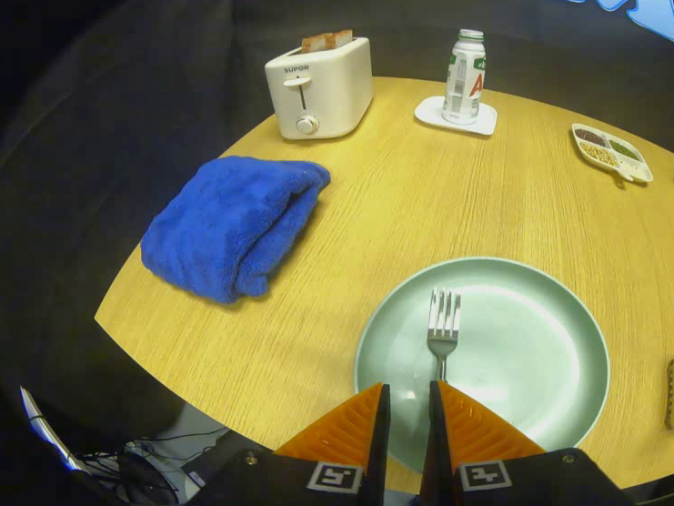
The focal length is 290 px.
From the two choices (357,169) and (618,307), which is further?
(357,169)

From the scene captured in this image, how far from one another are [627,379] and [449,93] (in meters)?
0.485

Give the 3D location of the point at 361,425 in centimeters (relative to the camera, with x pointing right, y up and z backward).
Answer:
(0.5, -8.2, -10.3)

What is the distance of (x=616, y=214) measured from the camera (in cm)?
25.0

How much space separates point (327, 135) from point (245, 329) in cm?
30.5

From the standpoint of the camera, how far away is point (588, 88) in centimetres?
35.6

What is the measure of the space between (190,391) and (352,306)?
0.184 metres

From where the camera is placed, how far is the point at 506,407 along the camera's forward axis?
0.536 feet

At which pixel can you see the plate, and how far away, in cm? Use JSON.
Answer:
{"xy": [551, 331], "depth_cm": 18.3}

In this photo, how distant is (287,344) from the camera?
0.232m

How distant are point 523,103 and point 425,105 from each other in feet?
0.793

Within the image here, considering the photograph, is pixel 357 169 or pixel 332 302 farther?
pixel 357 169

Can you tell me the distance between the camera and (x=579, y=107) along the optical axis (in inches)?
16.16

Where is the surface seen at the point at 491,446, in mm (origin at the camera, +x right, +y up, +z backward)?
(50, -81, -72)

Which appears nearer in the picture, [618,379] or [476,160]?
[618,379]

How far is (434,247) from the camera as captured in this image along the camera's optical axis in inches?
10.47

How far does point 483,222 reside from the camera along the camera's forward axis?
0.906 feet

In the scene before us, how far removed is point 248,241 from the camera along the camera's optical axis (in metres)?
0.232
